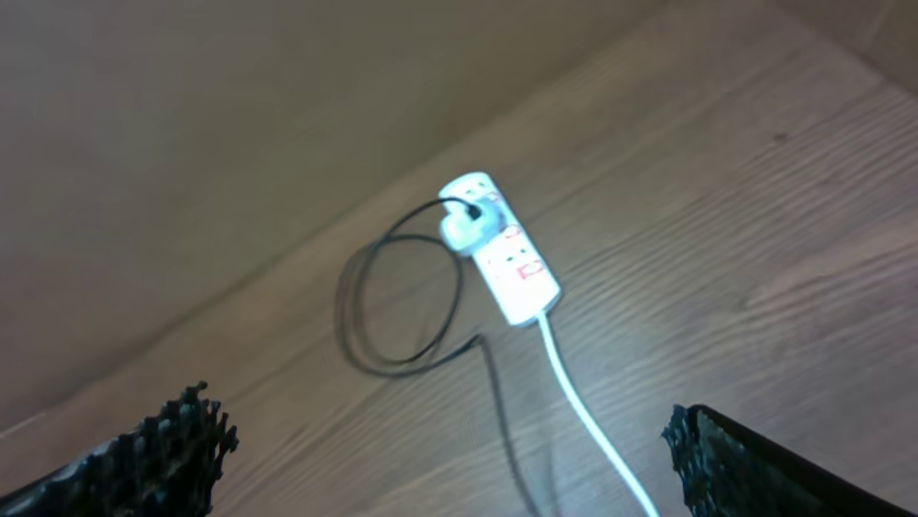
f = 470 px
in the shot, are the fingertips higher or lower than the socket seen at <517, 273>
lower
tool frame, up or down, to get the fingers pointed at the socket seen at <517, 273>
down
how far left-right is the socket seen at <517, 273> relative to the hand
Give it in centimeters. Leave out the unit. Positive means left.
-6.8
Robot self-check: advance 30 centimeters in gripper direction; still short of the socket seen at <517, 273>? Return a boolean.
true
